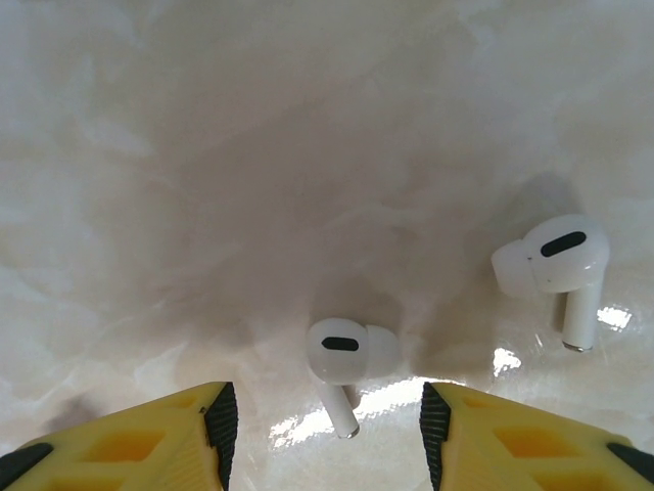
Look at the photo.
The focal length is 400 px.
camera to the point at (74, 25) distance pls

90 millimetres

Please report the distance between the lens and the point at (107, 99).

94 millimetres

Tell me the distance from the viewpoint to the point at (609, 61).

81 millimetres

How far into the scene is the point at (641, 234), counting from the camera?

88 millimetres

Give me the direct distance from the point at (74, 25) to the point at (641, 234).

136 millimetres

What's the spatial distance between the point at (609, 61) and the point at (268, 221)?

80 millimetres

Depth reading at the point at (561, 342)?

96 millimetres

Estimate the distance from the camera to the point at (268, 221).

97 millimetres

